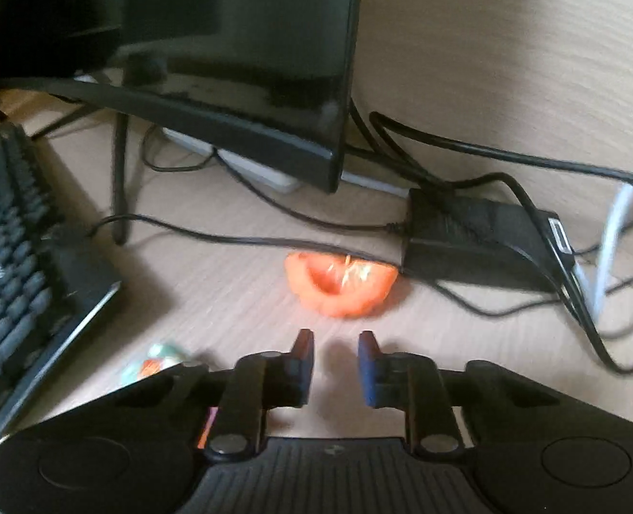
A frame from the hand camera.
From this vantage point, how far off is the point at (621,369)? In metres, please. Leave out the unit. 0.151
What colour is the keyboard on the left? Black
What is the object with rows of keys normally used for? Typing on a computer
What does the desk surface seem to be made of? It seems to be made of wood or a wood-effect laminate.
